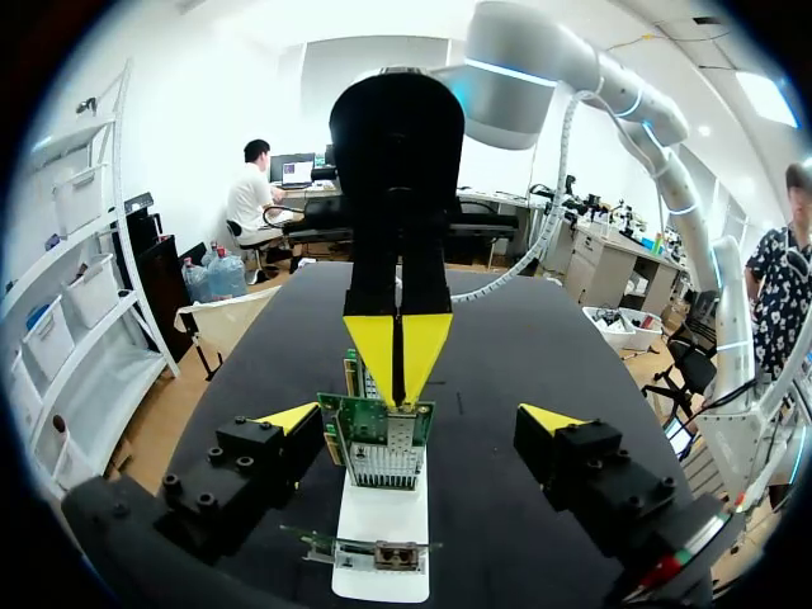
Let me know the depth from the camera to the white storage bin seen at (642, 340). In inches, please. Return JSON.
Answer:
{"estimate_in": 61.5}
